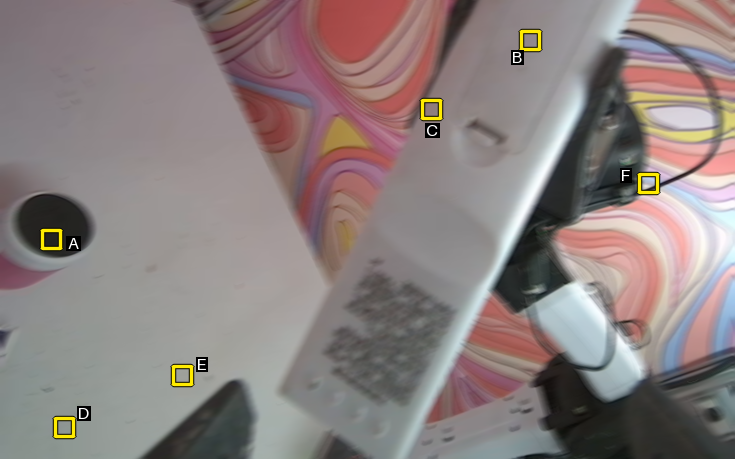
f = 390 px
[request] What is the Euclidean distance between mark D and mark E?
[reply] approximately 11.2 cm
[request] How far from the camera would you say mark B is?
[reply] approximately 11.2 cm
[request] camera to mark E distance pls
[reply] approximately 49.1 cm
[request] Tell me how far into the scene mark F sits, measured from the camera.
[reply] approximately 62.0 cm
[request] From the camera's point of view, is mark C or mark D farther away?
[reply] mark D
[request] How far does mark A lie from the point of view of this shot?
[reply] approximately 36.8 cm
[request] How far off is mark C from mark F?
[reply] approximately 69.4 cm
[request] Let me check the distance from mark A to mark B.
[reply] approximately 39.9 cm
